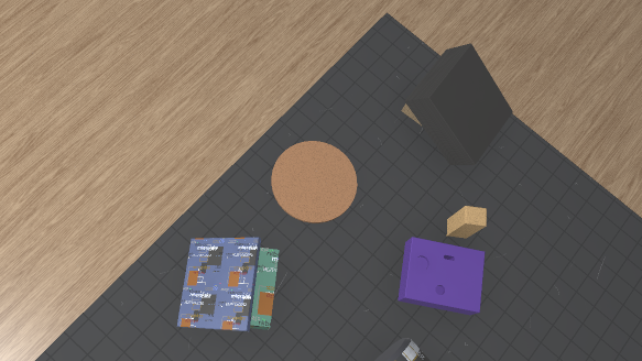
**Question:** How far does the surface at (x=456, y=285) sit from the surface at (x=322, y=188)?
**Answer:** About 190 mm.

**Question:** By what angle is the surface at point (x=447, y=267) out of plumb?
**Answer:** About 90 degrees.

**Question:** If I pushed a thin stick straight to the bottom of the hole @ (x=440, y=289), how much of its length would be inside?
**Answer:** About 5 mm.

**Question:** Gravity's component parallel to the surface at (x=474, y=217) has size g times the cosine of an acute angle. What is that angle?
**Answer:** About 89 degrees.

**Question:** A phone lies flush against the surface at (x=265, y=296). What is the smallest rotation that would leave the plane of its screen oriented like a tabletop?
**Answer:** About 0 degrees.

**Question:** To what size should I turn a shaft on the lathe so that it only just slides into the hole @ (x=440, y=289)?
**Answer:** About 11 mm.

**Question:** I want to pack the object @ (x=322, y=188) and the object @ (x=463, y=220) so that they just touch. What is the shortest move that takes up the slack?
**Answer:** About 115 mm.

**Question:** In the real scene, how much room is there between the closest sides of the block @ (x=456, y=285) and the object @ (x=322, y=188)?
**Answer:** About 79 mm.

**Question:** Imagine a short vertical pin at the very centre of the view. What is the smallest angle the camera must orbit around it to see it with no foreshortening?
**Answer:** About 68 degrees.

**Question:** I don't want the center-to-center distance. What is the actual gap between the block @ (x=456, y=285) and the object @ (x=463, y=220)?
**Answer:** About 18 mm.

